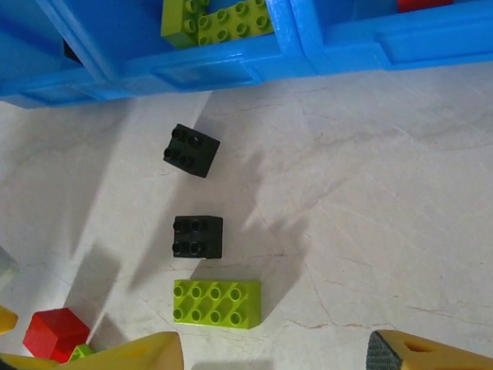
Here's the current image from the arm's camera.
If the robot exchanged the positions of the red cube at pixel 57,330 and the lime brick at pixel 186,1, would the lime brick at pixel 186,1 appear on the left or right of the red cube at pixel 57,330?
left
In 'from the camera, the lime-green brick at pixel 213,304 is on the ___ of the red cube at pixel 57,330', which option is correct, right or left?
right
